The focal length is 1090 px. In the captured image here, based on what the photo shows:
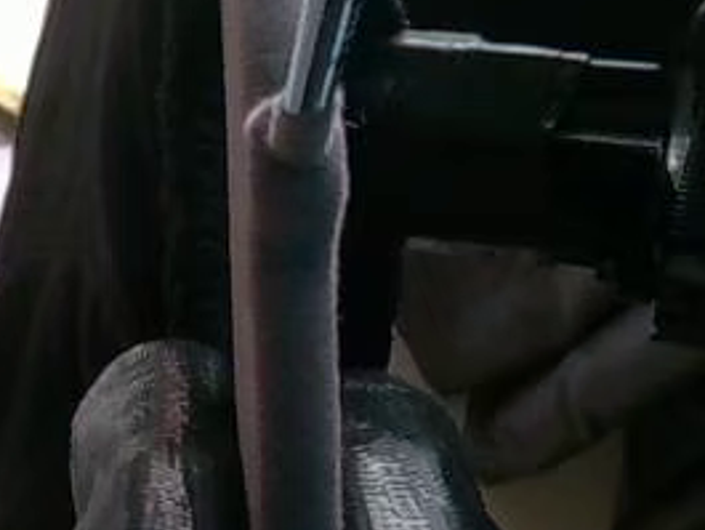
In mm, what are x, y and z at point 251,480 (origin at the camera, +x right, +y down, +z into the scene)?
(-7, 14, 68)

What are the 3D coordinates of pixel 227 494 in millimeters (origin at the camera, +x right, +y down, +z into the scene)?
(-8, 15, 69)

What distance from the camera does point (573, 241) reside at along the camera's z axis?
0.152 m

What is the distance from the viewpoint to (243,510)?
6.9 cm

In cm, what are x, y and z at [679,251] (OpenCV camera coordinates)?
(4.1, -0.1, 14.6)

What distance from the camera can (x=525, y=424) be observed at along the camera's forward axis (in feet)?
3.635

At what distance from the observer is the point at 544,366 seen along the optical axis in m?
1.100

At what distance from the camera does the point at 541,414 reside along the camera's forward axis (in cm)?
109.1

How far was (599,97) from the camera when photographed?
14.8 cm

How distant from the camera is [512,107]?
147 millimetres

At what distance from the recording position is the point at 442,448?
0.244 ft

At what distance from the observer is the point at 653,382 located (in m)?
1.007
